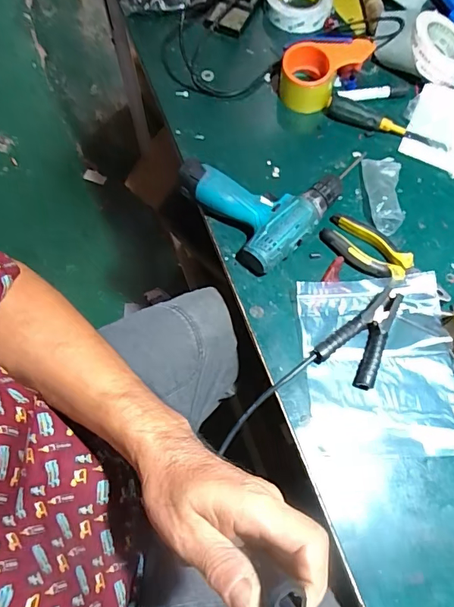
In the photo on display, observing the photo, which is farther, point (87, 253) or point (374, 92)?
point (87, 253)

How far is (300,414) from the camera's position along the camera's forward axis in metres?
0.53

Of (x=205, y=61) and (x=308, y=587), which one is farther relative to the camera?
(x=205, y=61)

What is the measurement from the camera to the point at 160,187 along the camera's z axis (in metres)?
1.06

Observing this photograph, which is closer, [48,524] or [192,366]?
[48,524]

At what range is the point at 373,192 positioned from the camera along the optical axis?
2.130 ft

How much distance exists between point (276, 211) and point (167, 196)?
47.9cm

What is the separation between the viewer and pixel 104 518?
0.35 m

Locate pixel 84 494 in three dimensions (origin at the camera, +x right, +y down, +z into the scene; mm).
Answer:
(-119, 161, 345)

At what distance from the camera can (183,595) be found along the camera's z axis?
443mm

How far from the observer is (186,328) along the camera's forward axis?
1.988 ft

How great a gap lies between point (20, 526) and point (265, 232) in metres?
0.44

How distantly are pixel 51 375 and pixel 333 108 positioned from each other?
0.62 m

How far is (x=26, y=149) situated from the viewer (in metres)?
1.59

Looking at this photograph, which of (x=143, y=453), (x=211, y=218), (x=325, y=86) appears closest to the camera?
(x=143, y=453)

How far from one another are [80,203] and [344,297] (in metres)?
1.16

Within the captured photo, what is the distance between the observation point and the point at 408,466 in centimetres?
50.0

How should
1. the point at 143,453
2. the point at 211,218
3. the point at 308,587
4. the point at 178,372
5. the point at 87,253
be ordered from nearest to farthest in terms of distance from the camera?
the point at 308,587, the point at 143,453, the point at 178,372, the point at 211,218, the point at 87,253

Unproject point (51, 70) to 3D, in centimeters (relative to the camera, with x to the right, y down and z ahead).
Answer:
(-61.5, -80.7, 165.5)

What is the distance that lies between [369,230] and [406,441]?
30.2 cm

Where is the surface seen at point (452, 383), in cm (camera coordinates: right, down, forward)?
(30.5, 11.0, 54.9)

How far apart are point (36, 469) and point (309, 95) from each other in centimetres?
72.2

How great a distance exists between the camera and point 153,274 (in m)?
1.43
